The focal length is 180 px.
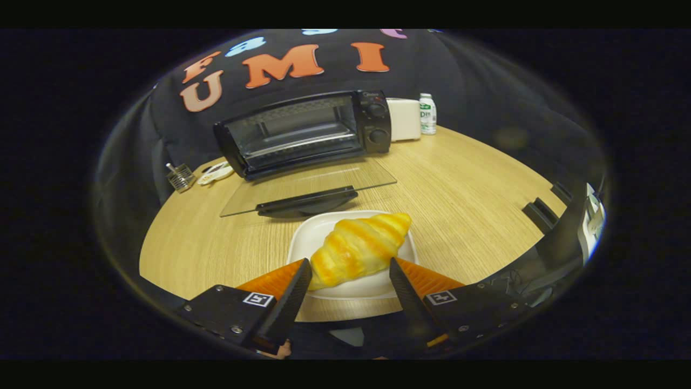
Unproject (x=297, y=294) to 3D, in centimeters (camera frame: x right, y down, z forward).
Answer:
(-3.6, 7.2, 10.1)

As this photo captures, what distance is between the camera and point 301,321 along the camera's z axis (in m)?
0.126

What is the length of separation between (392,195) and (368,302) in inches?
7.14

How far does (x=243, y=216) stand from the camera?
0.889 ft

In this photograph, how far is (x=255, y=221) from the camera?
25.6cm

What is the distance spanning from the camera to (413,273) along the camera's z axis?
111 mm

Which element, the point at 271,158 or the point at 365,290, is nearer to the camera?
the point at 365,290

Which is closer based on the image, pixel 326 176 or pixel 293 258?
pixel 293 258

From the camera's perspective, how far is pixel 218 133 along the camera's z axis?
0.252 m

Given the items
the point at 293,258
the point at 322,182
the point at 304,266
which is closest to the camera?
the point at 304,266

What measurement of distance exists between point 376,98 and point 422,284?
0.339 meters

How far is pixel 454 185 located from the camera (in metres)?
0.272

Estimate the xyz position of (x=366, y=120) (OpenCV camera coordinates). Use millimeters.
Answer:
(31, -179, 307)

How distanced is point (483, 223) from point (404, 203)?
127mm

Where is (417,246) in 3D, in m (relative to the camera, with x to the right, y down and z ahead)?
(0.077, 0.059, 0.189)

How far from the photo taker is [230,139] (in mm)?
276

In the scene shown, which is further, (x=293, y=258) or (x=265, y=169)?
(x=265, y=169)

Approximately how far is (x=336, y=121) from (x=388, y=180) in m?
0.255

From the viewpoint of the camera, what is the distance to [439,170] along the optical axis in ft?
1.030

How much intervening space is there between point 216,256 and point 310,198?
0.183 meters

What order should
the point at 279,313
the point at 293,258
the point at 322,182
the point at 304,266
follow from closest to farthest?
1. the point at 279,313
2. the point at 304,266
3. the point at 293,258
4. the point at 322,182

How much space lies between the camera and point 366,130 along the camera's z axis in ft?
1.058

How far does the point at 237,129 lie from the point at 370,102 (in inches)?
11.13
